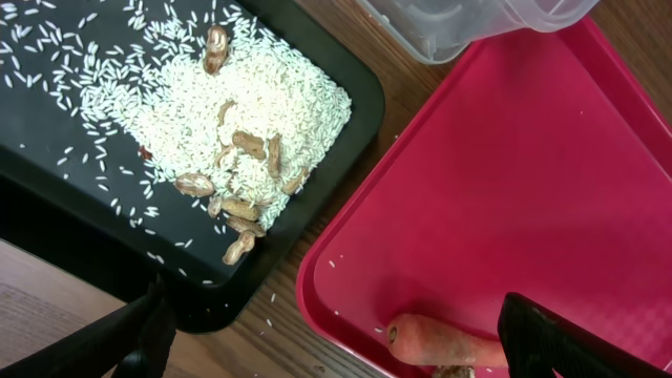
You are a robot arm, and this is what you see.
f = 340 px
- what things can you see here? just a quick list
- two trays, rice, peanuts, a carrot, a clear plastic container
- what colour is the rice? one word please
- white
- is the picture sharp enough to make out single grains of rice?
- yes, it's clear enough to see individual grains, especially the scattered ones.
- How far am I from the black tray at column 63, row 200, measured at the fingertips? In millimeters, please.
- approx. 201 millimetres
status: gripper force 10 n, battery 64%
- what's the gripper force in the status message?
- the gripper force is 10 n.
